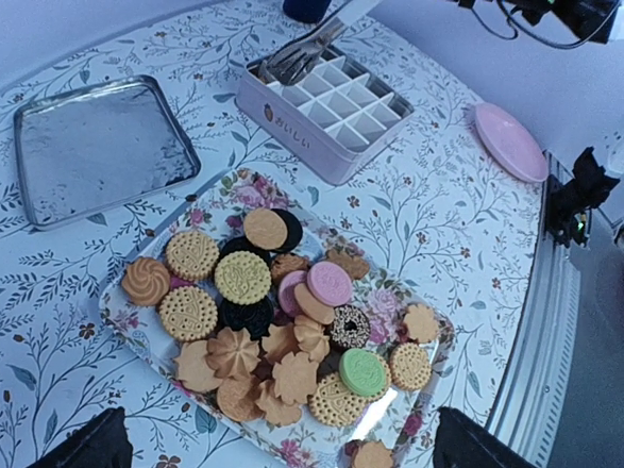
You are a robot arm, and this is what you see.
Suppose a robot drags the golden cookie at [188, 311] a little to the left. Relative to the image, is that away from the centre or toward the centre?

Away from the centre

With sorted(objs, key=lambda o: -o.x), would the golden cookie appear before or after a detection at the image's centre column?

After

